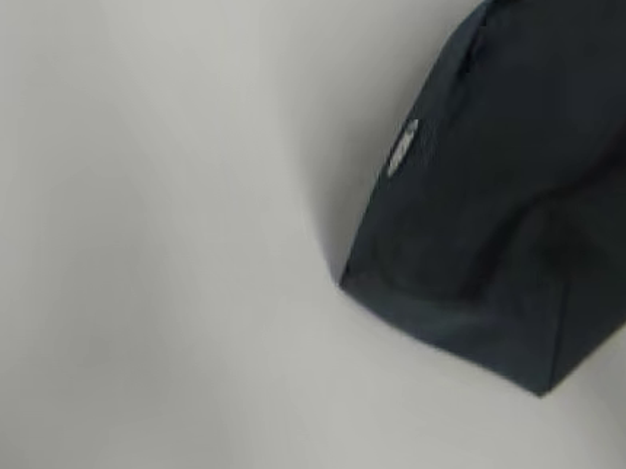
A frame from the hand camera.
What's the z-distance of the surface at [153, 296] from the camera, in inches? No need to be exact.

Somewhere near 16in.

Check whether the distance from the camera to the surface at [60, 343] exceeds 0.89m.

Nope.

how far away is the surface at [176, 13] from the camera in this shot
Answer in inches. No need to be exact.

Maybe 18in.

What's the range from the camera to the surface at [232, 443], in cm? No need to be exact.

I'd say 39cm.

